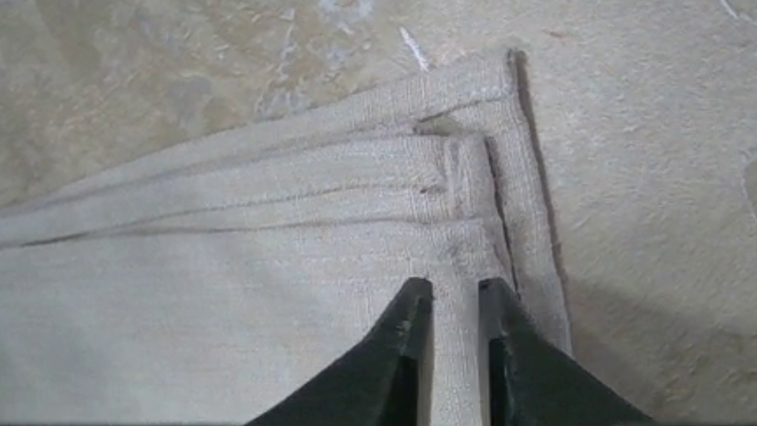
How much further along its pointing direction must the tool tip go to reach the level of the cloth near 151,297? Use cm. Close to 3.6 centimeters.
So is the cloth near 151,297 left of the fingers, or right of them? Easy: left.
